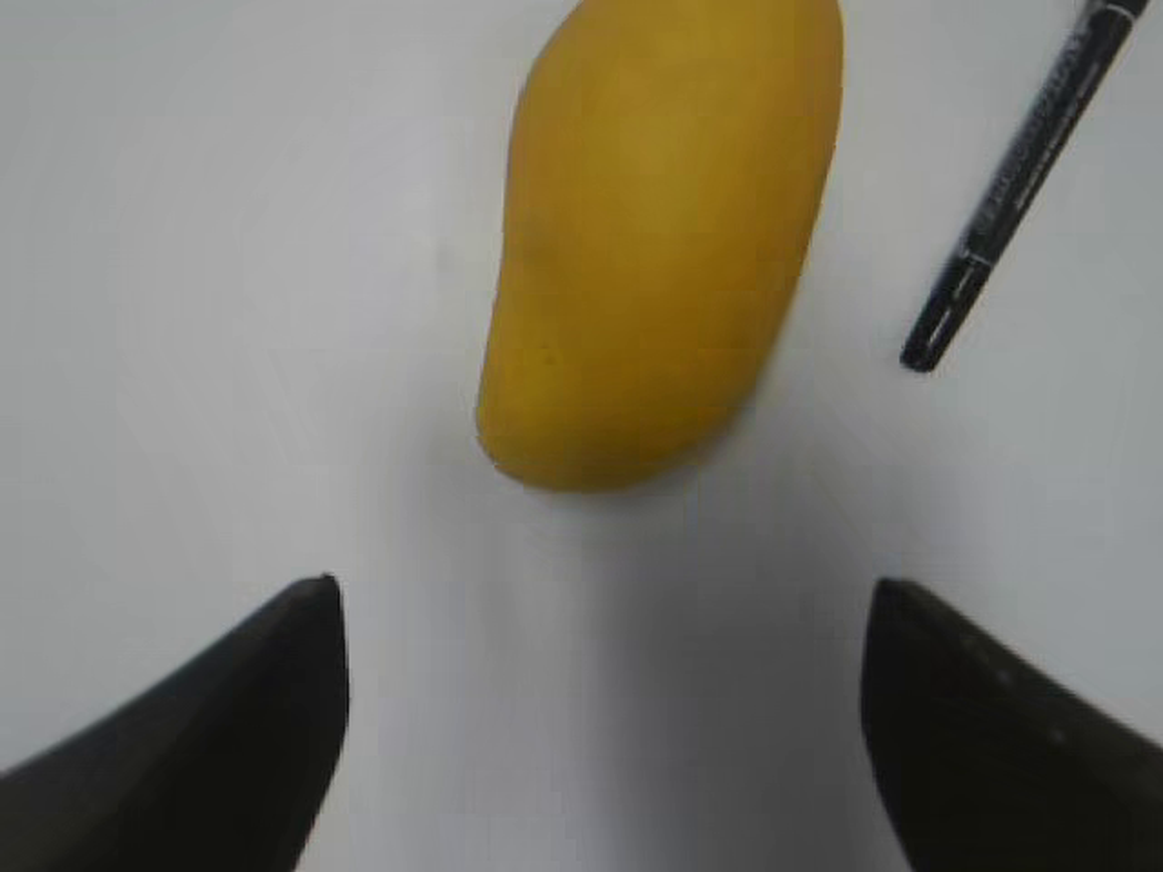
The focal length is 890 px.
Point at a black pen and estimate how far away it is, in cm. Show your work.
Pixel: (1016, 175)
Edges: (997, 167), (1038, 191)
Size in pixels = √((1038 − 997)² + (191 − 167)²) = 48 px
Actual size ≈ 1.0 cm
Distance = focal length × actual size ÷ size in pixels = 890 × 1.0 ÷ 48 = 18.5 cm
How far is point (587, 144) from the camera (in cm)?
16.5
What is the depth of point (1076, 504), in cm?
21.3
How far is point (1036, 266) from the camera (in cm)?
21.1
